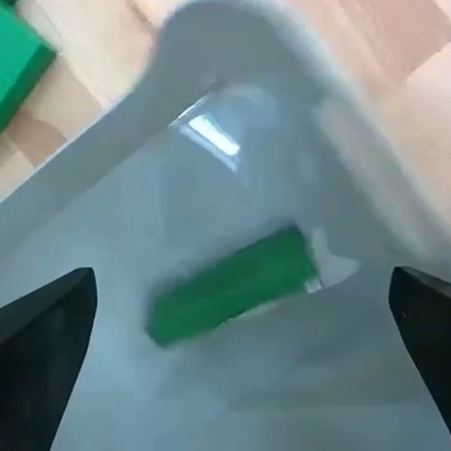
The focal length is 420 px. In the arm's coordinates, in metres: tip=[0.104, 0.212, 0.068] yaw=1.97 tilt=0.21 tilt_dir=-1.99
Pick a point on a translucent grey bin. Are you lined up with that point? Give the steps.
Translucent grey bin: at (242, 157)
Going straight down, the gripper lands at: (263, 224)
Gap right in the picture ≈ -0.010 m
Gap up in the picture ≈ 0.029 m
Picture right, in the arm's axes = (cos(yaw), sin(yaw)) = (cos(1.97), sin(1.97)) = (-0.389, 0.921)
Picture up, in the arm's axes = (-sin(yaw), cos(yaw)) = (-0.921, -0.389)
Move = gap right * picture right + gap up * picture up = -0.010 * (-0.389, 0.921) + 0.029 * (-0.921, -0.389) = (-0.023, -0.020) m
Target = tip + move = (0.104, 0.212) + (-0.023, -0.020) = (0.081, 0.192) m
Length of the move = sqrt((-0.023)^2 + (-0.020)^2) = 0.030 m
Lined up (within 0.02 m)? 0.030 >= 0.02, so no
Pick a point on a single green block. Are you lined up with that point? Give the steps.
Single green block: at (229, 285)
Going straight down, the gripper lands at: (263, 224)
Gap right in the picture ≈ -0.012 m
Gap up in the picture ≈ -0.021 m
Picture right, in the arm's axes = (cos(yaw), sin(yaw)) = (cos(1.97), sin(1.97)) = (-0.389, 0.921)
Picture up, in the arm's axes = (-sin(yaw), cos(yaw)) = (-0.921, -0.389)
Move = gap right * picture right + gap up * picture up = -0.012 * (-0.389, 0.921) + (-0.021) * (-0.921, -0.389) = (0.024, -0.003) m
Target = tip + move = (0.104, 0.212) + (0.024, -0.003) = (0.128, 0.209) m
Length of the move = sqrt(0.024^2 + (-0.003)^2) = 0.024 m
Lined up (within 0.02 m)? 0.024 >= 0.02, so no
